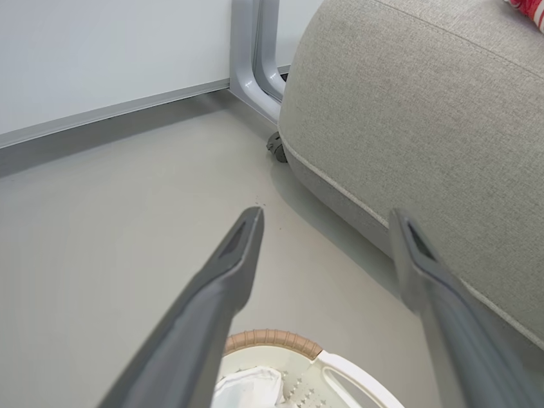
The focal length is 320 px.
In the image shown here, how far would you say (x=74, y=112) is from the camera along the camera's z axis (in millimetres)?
485

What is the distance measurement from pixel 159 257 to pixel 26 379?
176 millimetres

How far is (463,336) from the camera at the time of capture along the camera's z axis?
0.061 m

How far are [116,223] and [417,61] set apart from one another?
1.409 ft

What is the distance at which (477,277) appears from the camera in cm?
31.2

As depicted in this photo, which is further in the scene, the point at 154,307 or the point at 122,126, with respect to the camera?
the point at 122,126

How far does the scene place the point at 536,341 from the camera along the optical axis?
29.5 centimetres

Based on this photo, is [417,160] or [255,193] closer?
[417,160]

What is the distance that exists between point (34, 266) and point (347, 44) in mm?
448

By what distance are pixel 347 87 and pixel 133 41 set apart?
0.330m

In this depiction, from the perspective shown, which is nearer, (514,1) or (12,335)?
(514,1)

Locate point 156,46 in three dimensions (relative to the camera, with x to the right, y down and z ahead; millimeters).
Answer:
(-175, -242, 501)

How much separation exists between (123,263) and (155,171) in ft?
0.567

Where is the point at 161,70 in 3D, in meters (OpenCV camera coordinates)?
(-0.176, -0.217, 0.533)

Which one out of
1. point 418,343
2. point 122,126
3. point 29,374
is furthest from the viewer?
point 122,126

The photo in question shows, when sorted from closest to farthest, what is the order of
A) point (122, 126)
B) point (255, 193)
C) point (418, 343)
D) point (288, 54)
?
point (418, 343)
point (255, 193)
point (122, 126)
point (288, 54)

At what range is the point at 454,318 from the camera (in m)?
0.064

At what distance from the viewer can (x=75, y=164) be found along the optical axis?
53.0 centimetres

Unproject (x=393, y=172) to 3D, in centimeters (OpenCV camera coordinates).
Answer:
(13.4, -3.6, 33.4)

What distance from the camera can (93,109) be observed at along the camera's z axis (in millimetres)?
501

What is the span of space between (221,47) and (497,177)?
50.6cm

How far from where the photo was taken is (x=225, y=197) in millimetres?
528

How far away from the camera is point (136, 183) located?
0.521 meters
